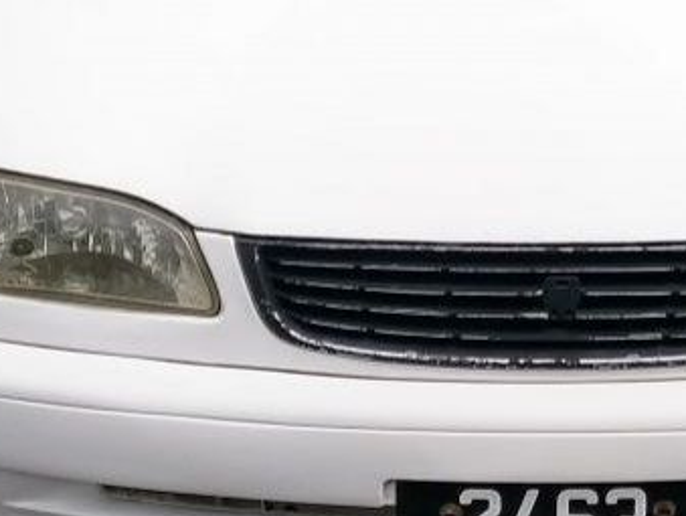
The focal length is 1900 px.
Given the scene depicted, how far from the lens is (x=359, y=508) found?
215cm

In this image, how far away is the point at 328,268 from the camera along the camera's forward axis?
2108 mm

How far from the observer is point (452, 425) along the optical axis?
2069 millimetres

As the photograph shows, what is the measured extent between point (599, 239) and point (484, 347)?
18 centimetres

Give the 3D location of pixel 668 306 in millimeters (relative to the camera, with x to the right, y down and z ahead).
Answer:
(359, 54, 2077)

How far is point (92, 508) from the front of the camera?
2.24 meters

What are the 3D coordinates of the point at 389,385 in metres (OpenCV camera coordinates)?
(0.05, 0.14, 2.09)

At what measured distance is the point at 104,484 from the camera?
2193mm

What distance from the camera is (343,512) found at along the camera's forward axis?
7.16 ft

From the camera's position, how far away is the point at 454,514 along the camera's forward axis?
2115 mm

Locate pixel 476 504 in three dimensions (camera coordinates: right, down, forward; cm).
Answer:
(15, 27, 211)

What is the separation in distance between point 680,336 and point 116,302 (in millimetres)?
636

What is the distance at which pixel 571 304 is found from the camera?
207 centimetres

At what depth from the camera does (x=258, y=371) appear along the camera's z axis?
6.97 feet
